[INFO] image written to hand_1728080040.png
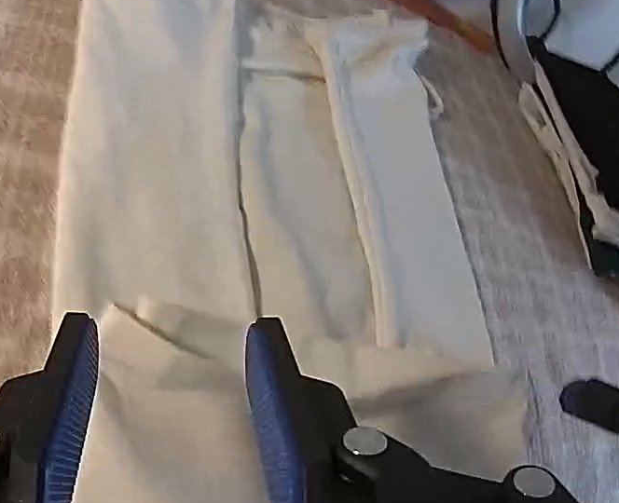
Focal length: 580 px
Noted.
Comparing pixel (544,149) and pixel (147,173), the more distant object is pixel (544,149).
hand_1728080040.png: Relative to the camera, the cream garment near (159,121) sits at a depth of 8.4 inches.
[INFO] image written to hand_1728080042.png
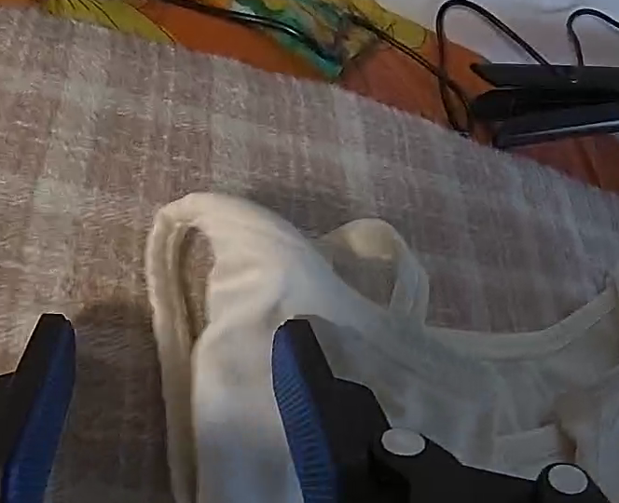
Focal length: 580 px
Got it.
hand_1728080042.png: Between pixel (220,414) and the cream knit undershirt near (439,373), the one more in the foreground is pixel (220,414).
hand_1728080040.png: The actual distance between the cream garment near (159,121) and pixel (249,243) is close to 2.3 inches.
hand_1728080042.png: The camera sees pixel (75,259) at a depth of 4.5 inches.
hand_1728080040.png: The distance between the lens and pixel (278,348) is 4.3 inches.
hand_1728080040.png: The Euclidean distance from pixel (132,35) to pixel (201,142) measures 2.2 inches.
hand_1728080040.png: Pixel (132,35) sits 8.5 inches from the camera.
